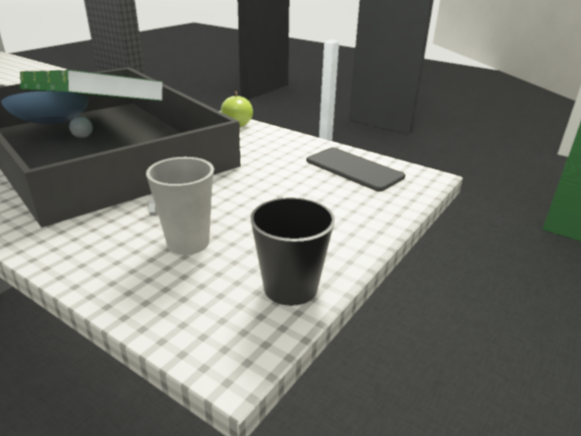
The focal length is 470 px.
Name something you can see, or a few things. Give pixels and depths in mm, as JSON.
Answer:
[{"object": "cup", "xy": [183, 202], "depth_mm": 504}, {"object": "ball", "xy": [81, 127], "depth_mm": 817}, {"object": "book", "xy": [90, 84], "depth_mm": 703}, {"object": "phone", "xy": [356, 168], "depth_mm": 741}]

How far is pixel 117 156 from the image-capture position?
0.62 m

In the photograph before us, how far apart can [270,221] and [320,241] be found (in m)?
0.08

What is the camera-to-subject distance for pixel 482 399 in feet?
4.25

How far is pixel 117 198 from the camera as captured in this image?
64.2 centimetres

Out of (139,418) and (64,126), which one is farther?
(139,418)

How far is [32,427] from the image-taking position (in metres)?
1.19

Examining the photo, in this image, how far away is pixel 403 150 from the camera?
2792 mm

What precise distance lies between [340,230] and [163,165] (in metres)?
0.23

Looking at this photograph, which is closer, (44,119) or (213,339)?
(213,339)

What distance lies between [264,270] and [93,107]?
679 mm

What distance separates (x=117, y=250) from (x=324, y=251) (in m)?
0.26

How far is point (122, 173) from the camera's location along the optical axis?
632 millimetres

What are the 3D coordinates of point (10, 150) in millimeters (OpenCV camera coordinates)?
(-358, -87, 609)

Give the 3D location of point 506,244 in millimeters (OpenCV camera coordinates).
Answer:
(892, 110, 1955)

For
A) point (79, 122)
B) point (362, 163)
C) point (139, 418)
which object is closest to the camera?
point (362, 163)

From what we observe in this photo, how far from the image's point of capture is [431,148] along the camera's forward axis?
2826 millimetres

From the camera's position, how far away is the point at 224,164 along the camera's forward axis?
0.73 meters
